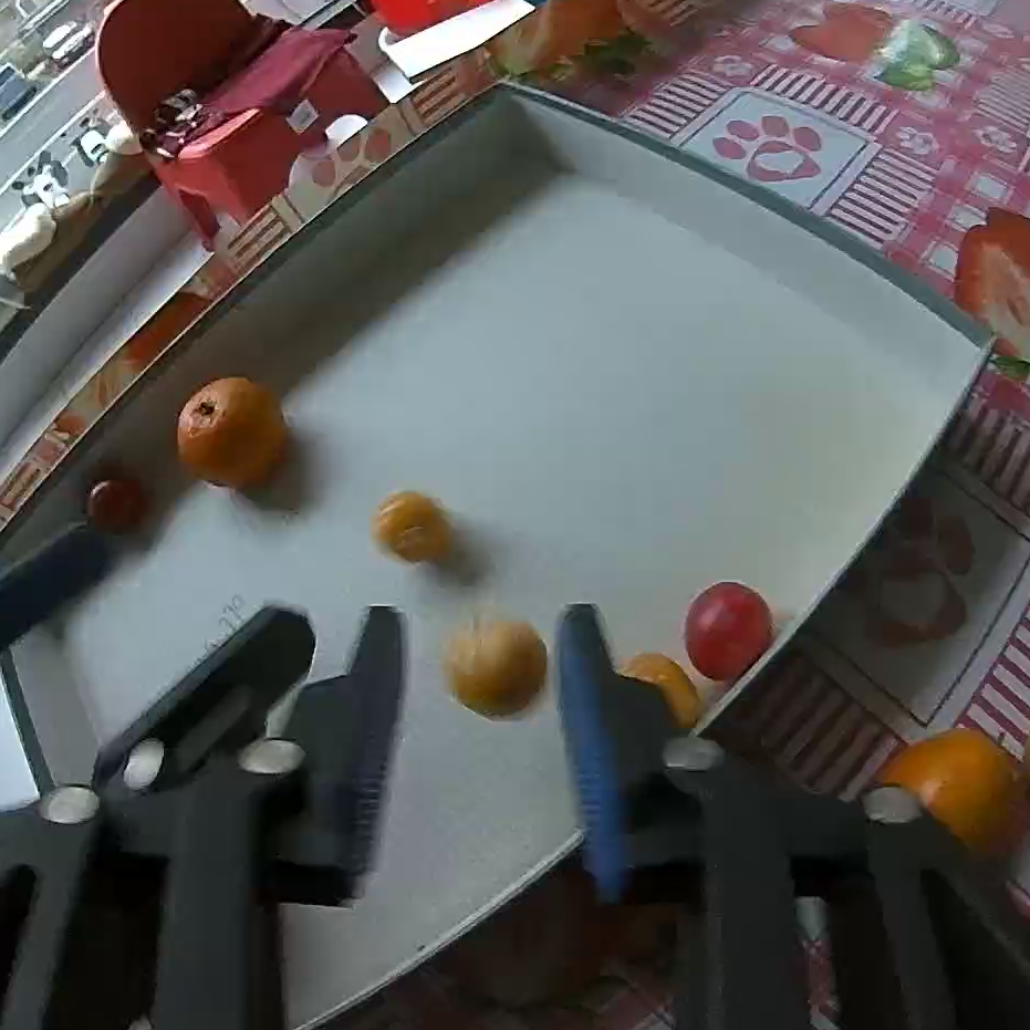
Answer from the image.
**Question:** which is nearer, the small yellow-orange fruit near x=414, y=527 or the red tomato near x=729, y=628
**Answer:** The red tomato.

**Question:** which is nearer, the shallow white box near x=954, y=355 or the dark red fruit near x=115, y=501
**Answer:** The shallow white box.

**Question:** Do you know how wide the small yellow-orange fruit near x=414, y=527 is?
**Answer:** Around 0.9 in.

